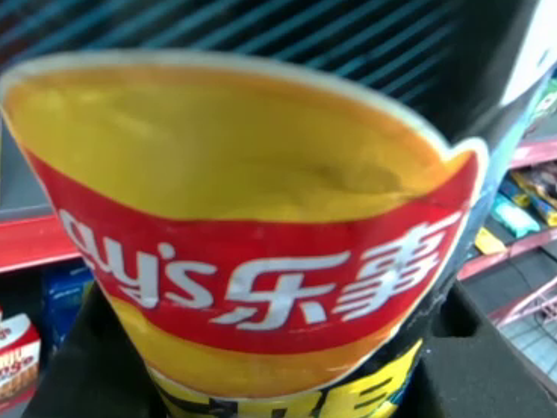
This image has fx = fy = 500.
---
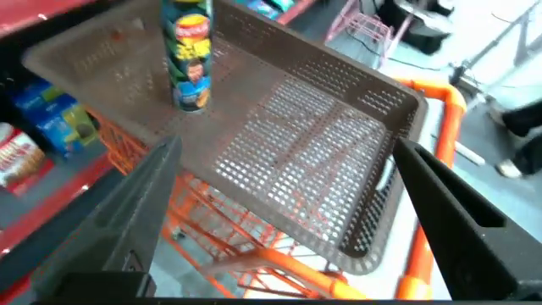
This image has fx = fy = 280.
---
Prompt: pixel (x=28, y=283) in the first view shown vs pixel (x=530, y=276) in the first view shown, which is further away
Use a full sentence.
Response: Looking at pixel (x=28, y=283) in the first view shown and pixel (x=530, y=276) in the first view shown, the one further back is pixel (x=530, y=276) in the first view shown.

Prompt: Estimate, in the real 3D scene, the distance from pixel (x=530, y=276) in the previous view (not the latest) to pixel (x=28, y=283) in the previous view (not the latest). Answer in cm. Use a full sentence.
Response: Pixel (x=530, y=276) in the previous view (not the latest) and pixel (x=28, y=283) in the previous view (not the latest) sit about 151.9 centimeters from each other.

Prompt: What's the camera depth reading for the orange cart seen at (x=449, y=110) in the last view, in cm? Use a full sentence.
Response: The image puts the orange cart seen at (x=449, y=110) in the last view at a depth of 43.5 centimeters.

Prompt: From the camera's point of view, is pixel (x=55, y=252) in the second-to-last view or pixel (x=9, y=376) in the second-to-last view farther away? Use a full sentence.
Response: Depth comparison of pixel (x=9, y=376) in the second-to-last view and pixel (x=55, y=252) in the second-to-last view: the farther is pixel (x=9, y=376) in the second-to-last view.

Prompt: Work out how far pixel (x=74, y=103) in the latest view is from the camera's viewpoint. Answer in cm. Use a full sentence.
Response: The range from the camera to pixel (x=74, y=103) in the latest view is 59.7 centimeters.

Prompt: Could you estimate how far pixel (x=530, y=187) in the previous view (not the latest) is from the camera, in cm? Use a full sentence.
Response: By my estimate, pixel (x=530, y=187) in the previous view (not the latest) is 151.0 centimeters from the camera.

